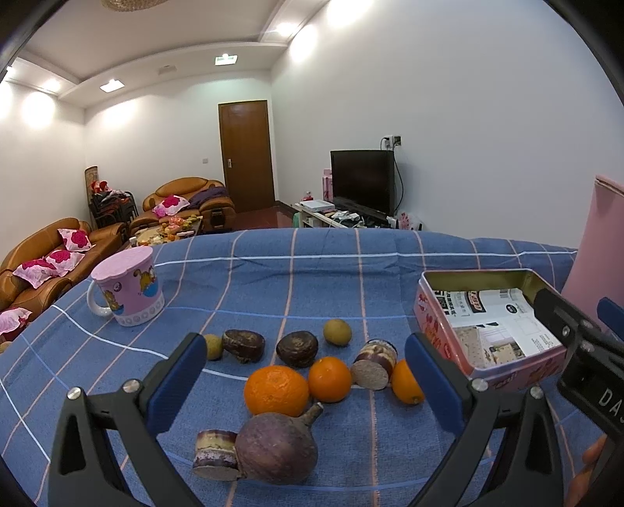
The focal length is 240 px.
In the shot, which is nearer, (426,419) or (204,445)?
(204,445)

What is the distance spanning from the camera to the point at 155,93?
2.725m

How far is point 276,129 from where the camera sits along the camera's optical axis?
3.708 meters

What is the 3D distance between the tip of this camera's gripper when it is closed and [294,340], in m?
0.085

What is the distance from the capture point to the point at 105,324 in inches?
10.02

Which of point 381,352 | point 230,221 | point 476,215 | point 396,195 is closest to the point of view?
point 381,352

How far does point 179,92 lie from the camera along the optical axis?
2.917 meters

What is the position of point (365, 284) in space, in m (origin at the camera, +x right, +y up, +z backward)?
(0.077, -0.023, -0.297)

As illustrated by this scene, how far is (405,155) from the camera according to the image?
1.392 meters

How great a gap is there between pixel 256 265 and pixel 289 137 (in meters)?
3.555

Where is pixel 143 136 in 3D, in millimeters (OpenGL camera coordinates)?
(-2795, 2247, -2969)

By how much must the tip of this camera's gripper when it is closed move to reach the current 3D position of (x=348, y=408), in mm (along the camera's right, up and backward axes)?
(34, -76, -30)

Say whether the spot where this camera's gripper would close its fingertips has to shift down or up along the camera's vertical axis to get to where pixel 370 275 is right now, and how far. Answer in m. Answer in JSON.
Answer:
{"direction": "up", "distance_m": 0.023}

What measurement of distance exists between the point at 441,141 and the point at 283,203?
3383 mm

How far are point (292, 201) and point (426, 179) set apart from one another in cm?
267.1

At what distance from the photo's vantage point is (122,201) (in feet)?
9.460

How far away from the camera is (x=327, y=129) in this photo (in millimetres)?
2245

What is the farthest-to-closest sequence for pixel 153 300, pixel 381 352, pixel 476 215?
pixel 476 215 → pixel 153 300 → pixel 381 352

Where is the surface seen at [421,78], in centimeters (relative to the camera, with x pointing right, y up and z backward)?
(72.0, 116.6, -100.7)

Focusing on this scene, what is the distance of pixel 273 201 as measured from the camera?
4464mm

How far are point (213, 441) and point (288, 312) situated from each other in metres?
0.182

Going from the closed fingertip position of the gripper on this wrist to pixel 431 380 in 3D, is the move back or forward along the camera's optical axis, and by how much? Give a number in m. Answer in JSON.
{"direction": "back", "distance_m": 0.056}

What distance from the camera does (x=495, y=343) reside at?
0.189m

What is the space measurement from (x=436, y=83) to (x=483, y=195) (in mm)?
719

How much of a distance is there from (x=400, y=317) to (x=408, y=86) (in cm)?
161.2

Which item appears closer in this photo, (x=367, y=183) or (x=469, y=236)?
(x=469, y=236)

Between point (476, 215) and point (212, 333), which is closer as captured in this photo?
point (212, 333)
